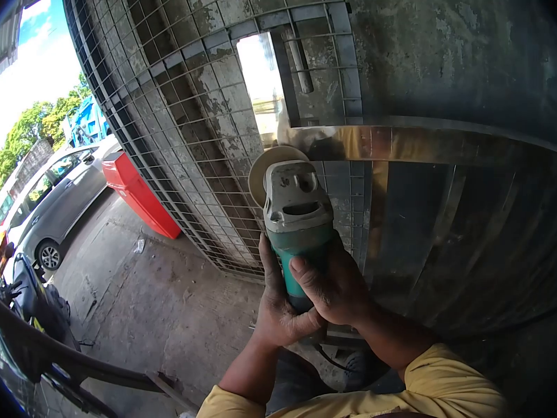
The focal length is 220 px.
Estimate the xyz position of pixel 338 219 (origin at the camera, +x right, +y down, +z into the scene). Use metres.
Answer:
(0.201, 0.035, 0.702)

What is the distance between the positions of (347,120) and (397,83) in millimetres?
175

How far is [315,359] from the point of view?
2.417 feet

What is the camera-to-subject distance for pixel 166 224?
4.174 ft

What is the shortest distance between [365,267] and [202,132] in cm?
56.3

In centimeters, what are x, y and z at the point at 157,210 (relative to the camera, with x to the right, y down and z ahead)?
(-76.0, 1.6, 119.1)

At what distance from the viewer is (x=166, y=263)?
128.6 centimetres

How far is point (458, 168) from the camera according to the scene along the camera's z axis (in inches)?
8.72

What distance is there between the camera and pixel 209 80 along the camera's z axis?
0.46 metres

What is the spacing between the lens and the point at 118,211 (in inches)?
74.18

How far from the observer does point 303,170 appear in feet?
0.75

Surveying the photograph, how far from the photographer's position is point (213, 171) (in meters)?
0.66

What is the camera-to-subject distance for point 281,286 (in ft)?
0.83

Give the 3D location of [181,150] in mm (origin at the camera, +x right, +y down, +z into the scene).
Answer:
(-297, -175, 589)
